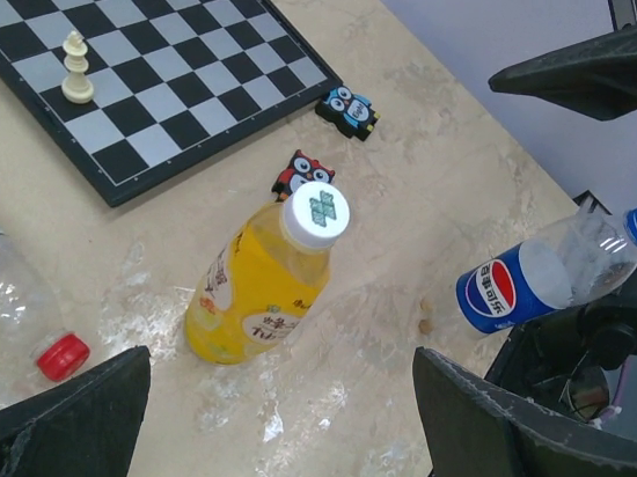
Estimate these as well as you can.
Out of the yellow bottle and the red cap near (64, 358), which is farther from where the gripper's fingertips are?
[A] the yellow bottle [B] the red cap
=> B
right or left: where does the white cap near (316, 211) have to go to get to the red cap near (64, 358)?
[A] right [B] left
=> B
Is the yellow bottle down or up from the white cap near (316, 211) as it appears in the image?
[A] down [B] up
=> A
